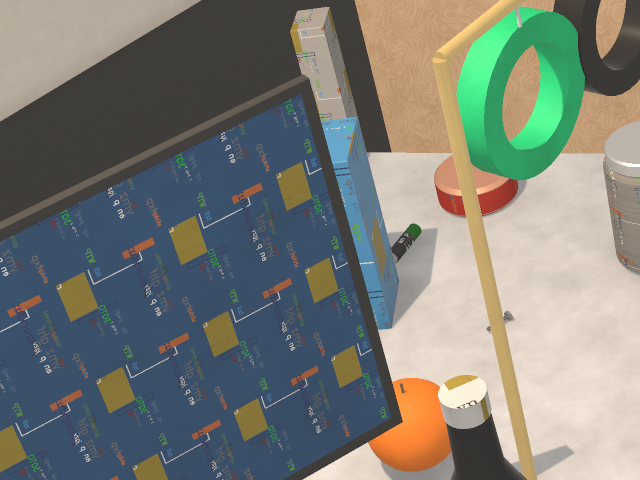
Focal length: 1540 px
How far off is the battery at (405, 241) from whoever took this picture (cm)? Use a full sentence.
Along the camera's viewing axis, the battery at (405, 241) is 157 cm out.
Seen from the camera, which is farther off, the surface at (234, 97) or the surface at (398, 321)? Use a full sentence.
Of the pair the surface at (234, 97) and the surface at (398, 321), the one farther out is the surface at (234, 97).
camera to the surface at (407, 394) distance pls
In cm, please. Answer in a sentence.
The distance from the camera to the surface at (407, 394) comes out to 129 cm.
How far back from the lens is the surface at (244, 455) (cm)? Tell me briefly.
The surface at (244, 455) is at a depth of 117 cm.
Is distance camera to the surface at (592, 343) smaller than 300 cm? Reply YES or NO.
YES
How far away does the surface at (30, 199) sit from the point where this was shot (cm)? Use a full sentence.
The camera sees the surface at (30, 199) at a depth of 371 cm.
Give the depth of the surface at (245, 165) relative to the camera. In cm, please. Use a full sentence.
The distance between the lens and the surface at (245, 165) is 106 cm.
